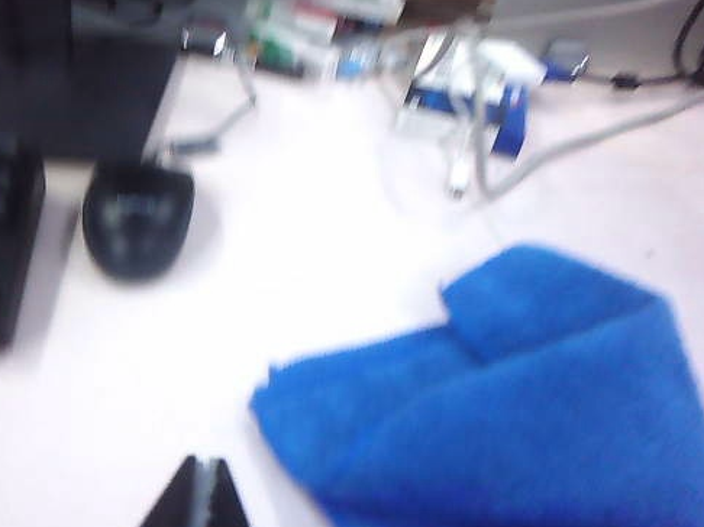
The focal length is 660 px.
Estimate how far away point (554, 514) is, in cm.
24.0
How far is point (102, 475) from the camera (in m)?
0.262
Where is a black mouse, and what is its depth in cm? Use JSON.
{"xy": [138, 204], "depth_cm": 35.6}
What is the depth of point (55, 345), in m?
0.314
